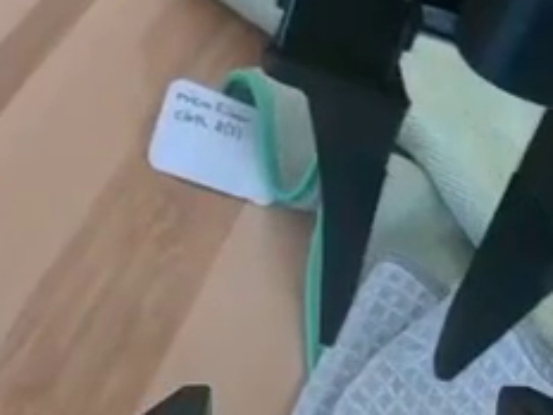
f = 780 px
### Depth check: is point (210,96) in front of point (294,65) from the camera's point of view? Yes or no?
no

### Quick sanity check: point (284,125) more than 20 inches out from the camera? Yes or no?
no

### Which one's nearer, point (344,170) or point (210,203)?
point (344,170)

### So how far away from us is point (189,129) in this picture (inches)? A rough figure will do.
11 inches

